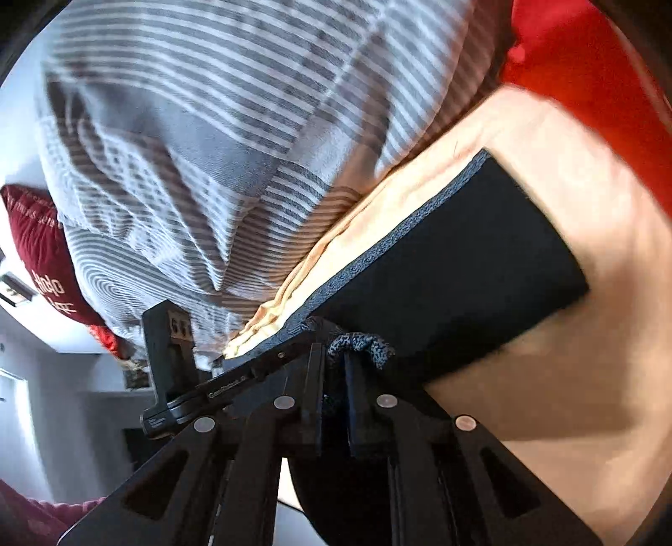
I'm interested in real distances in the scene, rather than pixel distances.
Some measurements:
Length of the straight line joining the spot at (528, 187) and the spot at (313, 255)?
28.2cm
Is it more than 45cm from the camera to the spot at (282, 131)? Answer yes or no.
no
Depth estimate for the spot at (313, 255), please.
36.4cm
Let me know the depth of the spot at (242, 175).
22.1cm
Give me the range from the camera to the spot at (243, 319).
54.5cm
